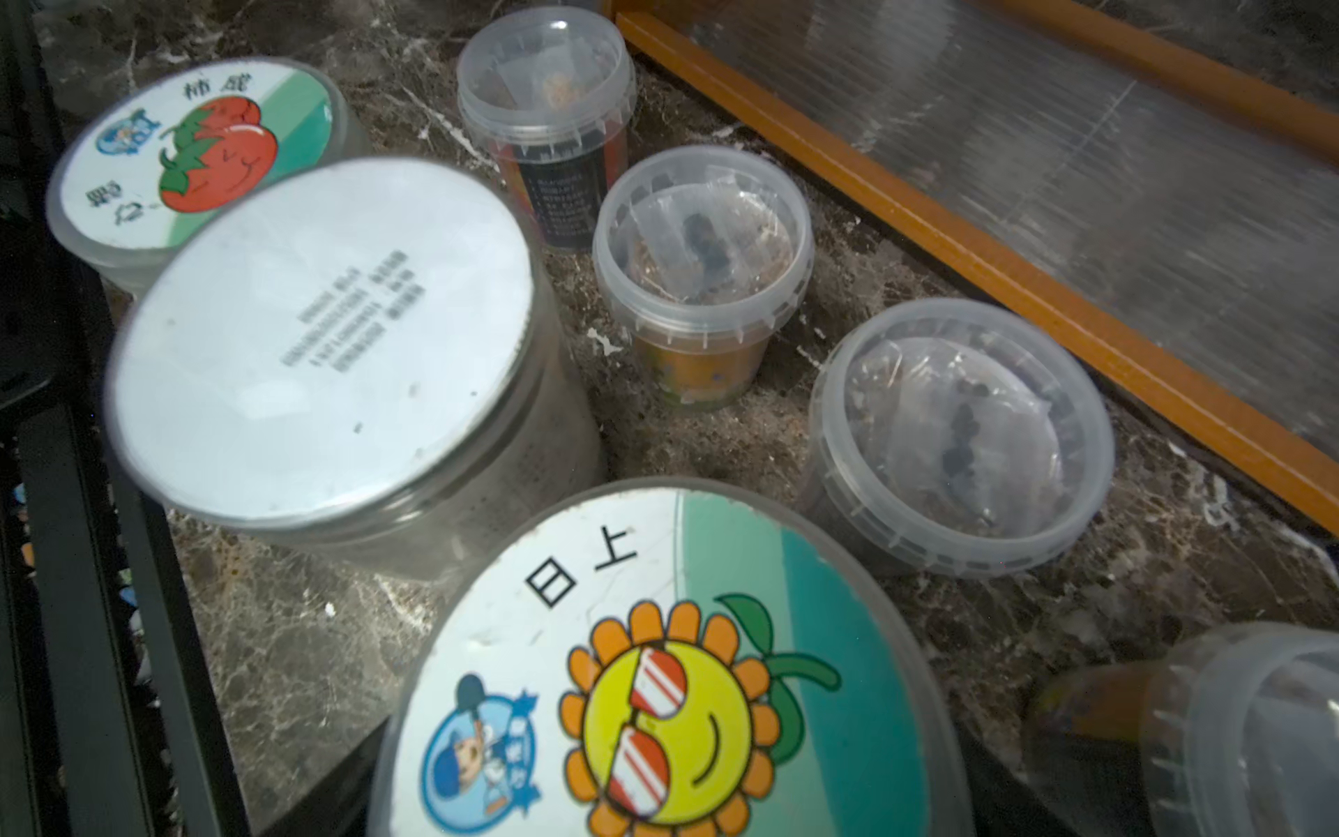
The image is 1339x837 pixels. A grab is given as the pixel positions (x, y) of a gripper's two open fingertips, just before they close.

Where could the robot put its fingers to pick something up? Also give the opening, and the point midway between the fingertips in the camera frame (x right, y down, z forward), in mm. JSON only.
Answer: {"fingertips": [[801, 362], [1031, 595]], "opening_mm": 90, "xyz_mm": [75, 10, 146]}

